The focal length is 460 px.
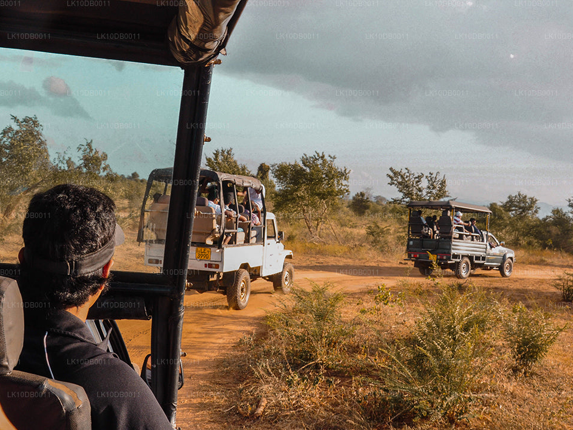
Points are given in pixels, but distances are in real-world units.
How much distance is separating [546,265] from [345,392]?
22328mm

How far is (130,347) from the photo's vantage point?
5781mm

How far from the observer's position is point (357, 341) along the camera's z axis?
20.4ft

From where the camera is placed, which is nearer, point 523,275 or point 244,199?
point 244,199

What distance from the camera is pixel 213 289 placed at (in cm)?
864

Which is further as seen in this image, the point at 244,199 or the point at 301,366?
the point at 244,199

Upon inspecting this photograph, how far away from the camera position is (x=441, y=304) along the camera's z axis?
5394 mm

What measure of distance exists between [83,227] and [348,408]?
351 cm

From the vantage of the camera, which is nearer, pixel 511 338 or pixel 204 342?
pixel 511 338

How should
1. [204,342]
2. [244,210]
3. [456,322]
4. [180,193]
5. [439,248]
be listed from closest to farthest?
[180,193], [456,322], [204,342], [244,210], [439,248]

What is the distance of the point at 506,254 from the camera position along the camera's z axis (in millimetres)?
17095

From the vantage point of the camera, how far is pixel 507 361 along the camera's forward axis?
5784mm

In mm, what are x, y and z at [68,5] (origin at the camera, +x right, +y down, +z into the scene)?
(-928, -891, 1911)

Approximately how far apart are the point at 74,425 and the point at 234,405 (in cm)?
391

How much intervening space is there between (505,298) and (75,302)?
8.51 meters

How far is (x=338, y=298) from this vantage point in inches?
250

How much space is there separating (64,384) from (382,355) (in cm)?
511

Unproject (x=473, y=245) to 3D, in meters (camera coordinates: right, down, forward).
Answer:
(6.12, 0.99, 15.44)

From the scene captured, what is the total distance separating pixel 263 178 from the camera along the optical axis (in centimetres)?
3005

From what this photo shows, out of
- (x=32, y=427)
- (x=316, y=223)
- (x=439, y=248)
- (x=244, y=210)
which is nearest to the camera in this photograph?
(x=32, y=427)

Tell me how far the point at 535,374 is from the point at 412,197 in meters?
22.1

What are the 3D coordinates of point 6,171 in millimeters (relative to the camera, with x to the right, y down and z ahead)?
(-1347, -208, 2144)

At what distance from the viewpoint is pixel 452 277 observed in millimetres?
15339
